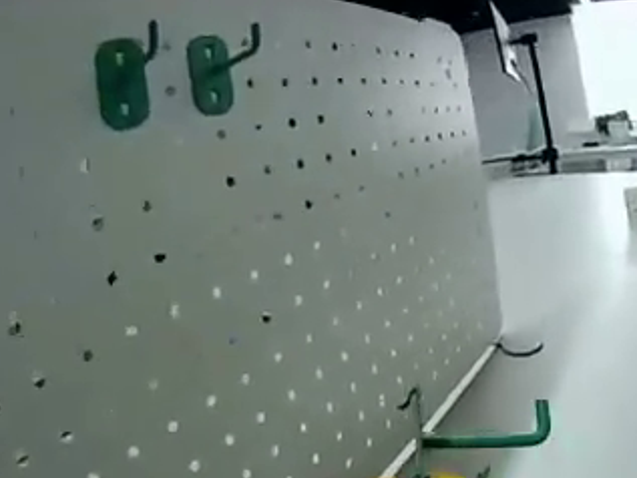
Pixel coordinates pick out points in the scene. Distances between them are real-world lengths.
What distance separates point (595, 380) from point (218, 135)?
402 mm

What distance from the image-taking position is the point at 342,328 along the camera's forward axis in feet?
0.927

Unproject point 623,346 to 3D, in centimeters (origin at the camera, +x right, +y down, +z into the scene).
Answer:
(34.1, 11.8, 37.9)

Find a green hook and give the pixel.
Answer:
(493, 440)

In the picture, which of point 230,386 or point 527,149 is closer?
point 230,386

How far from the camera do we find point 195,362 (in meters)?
0.204

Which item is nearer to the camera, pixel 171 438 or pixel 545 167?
pixel 171 438

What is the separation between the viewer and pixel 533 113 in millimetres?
1920

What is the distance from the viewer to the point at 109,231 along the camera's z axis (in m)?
0.176

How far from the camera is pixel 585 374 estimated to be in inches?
14.20

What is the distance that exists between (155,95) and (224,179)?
5.8 cm

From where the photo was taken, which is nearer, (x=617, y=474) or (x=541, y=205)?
(x=617, y=474)

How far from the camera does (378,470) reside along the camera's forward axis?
0.304 meters

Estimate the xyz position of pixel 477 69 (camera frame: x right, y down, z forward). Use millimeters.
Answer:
(1895, -2197, 4818)

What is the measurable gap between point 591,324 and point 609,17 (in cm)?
566.7

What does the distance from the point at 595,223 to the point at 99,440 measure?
1039mm

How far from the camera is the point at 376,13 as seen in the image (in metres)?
0.312

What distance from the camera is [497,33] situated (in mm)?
1714
